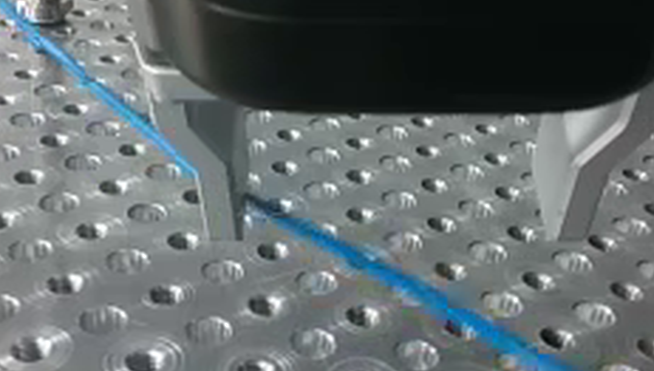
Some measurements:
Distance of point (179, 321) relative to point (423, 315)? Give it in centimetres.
Roughly 5.0 cm.
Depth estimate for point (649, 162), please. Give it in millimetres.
About 258 mm from the camera.
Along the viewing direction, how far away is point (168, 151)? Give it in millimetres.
Roughly 225 mm from the viewpoint.
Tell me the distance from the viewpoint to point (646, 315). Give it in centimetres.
Approximately 18.7 cm.
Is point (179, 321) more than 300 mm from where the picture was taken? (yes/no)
no
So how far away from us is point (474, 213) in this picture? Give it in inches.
It's about 8.6 in away.
